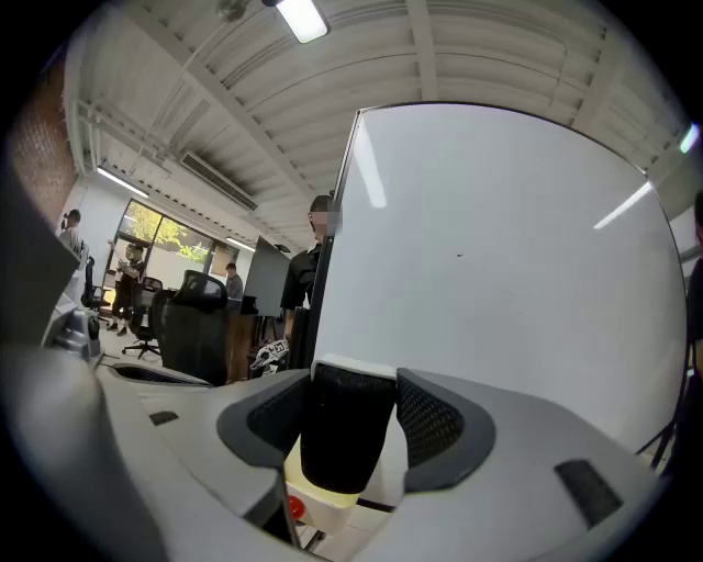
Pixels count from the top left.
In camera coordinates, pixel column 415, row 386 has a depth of 0.079m.
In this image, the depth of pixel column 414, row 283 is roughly 0.228m.
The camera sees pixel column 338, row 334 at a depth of 0.247m.
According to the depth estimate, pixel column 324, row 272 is 0.277m from the camera.
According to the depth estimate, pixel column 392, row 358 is 0.215m from the camera.
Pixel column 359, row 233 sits 0.273m from the camera.
